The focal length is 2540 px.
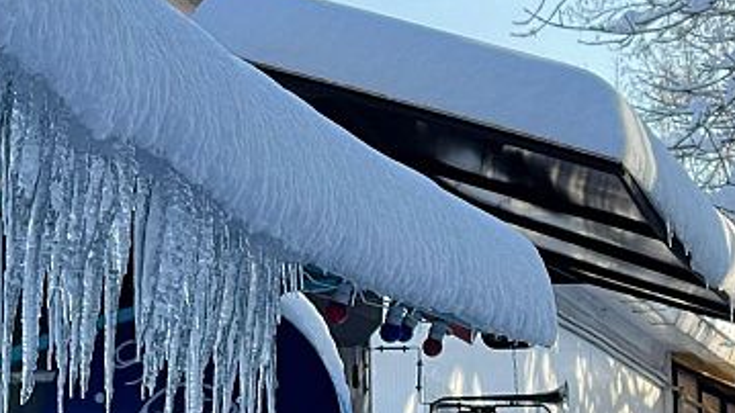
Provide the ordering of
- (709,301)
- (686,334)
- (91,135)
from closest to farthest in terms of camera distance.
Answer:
(91,135), (709,301), (686,334)

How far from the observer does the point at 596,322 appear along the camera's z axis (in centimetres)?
1576

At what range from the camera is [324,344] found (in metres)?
6.74

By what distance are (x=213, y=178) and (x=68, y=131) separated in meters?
0.42

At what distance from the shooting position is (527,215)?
8200mm

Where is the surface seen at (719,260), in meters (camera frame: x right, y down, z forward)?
(1.05, 0.16, 7.61)

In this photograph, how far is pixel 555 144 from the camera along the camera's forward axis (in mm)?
6895

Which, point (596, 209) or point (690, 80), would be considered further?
point (690, 80)

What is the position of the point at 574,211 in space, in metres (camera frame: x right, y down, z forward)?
(0.63, 0.02, 7.80)

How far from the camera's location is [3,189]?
3428 mm

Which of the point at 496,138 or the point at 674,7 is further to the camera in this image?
the point at 674,7

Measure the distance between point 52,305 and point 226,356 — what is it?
61 centimetres

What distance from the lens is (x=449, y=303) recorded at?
16.8 feet

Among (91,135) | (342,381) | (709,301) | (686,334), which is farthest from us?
(686,334)

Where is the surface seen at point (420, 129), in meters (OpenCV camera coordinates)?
(0.16, -0.23, 7.50)

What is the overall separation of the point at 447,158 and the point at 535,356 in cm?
599

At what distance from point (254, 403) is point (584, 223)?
341 cm

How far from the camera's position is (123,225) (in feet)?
12.5

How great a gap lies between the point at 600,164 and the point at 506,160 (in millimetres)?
695

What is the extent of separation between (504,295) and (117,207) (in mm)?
1908

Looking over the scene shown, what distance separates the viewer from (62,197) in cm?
356

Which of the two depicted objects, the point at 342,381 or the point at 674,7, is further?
the point at 674,7

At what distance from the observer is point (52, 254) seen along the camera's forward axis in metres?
3.75
